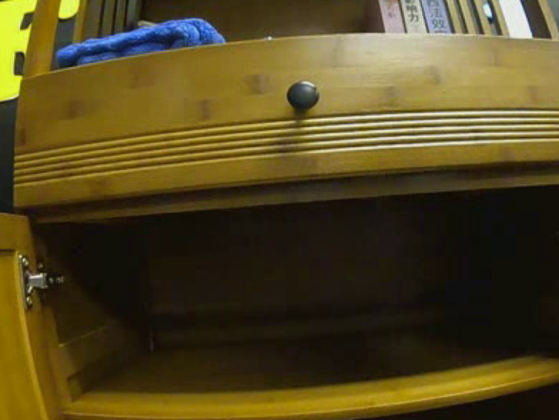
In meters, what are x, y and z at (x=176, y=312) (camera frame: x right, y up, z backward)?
(-0.178, -0.196, -0.746)

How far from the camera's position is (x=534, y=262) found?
468 millimetres

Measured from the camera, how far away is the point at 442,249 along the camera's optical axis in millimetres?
720

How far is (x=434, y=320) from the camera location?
68.1 centimetres

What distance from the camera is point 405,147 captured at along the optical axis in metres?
0.371

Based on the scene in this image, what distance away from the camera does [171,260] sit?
2.478 ft

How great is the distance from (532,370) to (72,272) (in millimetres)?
499

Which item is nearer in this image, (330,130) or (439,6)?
(330,130)

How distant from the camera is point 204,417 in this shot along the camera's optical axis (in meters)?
0.371

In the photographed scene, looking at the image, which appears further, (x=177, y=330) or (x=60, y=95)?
(x=177, y=330)

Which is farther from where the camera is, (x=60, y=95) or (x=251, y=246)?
(x=251, y=246)

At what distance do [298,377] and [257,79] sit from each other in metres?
0.356

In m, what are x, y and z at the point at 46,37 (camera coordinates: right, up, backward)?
(-0.262, 0.219, -0.429)

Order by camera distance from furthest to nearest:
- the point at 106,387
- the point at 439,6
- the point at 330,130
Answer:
1. the point at 439,6
2. the point at 106,387
3. the point at 330,130

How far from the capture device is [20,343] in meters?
0.331

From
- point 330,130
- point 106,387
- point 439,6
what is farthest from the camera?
point 439,6

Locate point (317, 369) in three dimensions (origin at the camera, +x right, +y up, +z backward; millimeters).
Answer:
(42, -209, -498)

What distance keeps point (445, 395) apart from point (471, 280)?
1.297 ft

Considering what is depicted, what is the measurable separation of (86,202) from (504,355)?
46.2 centimetres

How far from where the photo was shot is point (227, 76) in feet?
1.269

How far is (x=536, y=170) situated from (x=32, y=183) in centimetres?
46.5

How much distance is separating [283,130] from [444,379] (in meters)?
0.307

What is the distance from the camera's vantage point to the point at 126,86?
389 mm
